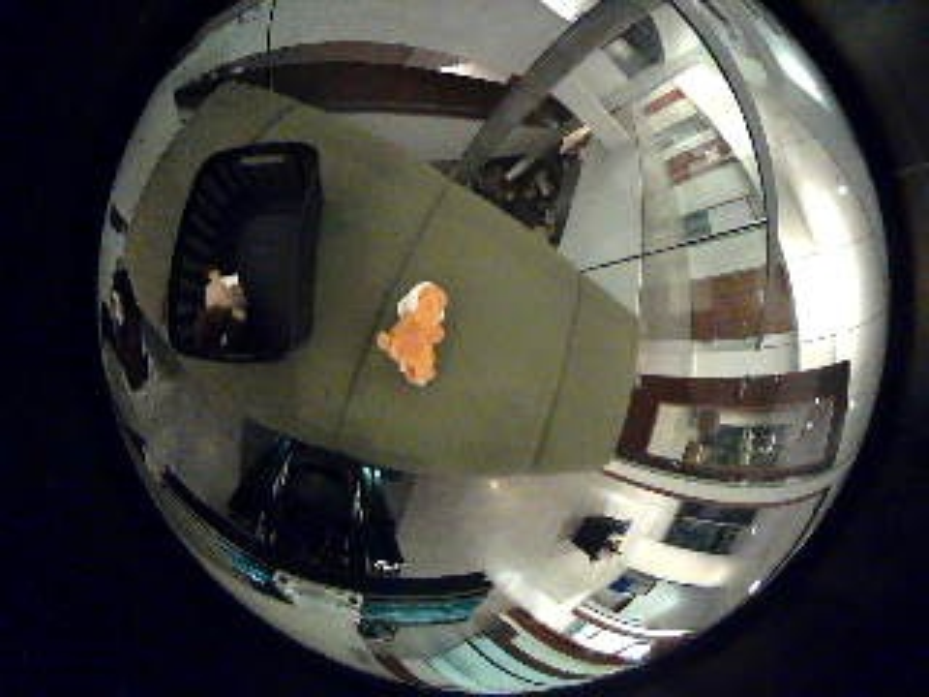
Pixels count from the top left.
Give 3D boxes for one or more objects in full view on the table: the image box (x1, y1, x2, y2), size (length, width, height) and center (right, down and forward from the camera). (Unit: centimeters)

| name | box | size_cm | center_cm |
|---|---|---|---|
| orange stuffed toy | [377, 282, 447, 386] | [19.9, 11.3, 9.4] | [-11.4, -2.9, 44.0] |

